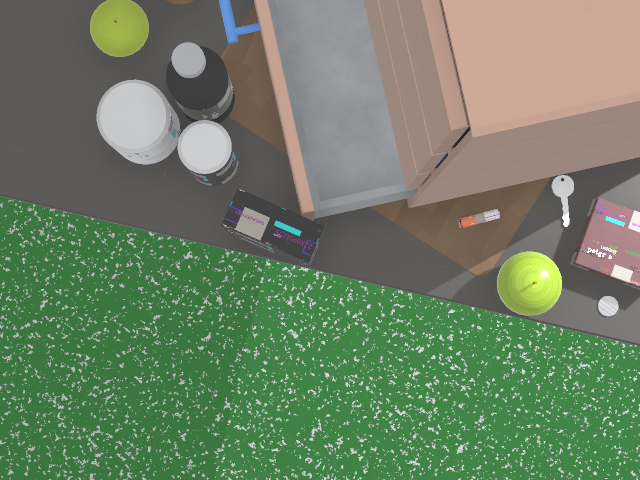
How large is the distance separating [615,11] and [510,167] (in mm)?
338

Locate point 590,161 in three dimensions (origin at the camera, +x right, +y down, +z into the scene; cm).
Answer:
(26.9, -7.8, 138.9)

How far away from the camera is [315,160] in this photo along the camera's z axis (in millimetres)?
1487

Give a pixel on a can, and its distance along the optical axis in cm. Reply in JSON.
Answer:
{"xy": [208, 152], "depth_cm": 136.2}

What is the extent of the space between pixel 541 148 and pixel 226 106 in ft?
1.437

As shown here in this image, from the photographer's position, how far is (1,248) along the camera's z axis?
7.920 ft

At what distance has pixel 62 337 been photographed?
240.6 centimetres

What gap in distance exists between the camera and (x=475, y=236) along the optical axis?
1492 mm

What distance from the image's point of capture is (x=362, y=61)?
149.3cm

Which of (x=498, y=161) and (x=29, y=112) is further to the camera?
(x=29, y=112)

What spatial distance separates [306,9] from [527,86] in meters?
0.629

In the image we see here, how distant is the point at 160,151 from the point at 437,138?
0.506m

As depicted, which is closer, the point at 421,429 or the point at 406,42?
the point at 406,42

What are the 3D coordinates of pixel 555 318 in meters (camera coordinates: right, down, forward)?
(0.251, 0.084, 1.489)

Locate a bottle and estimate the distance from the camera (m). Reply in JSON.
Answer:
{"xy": [200, 83], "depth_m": 1.319}

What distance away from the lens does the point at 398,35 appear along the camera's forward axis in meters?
1.102

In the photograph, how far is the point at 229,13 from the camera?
142.2cm

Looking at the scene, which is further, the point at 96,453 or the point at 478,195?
the point at 96,453

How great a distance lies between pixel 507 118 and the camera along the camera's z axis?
0.901 metres
